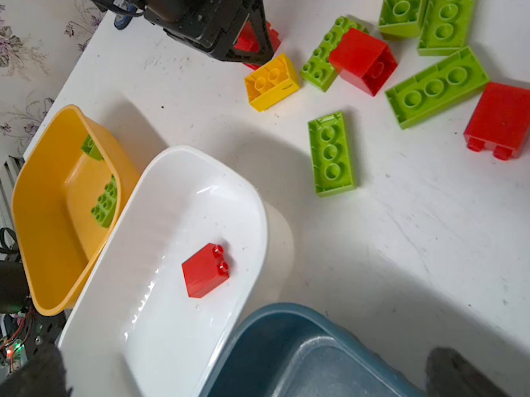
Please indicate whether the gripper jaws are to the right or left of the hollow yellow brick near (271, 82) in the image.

left

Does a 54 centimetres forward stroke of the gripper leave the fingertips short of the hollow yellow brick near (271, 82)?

Nope.

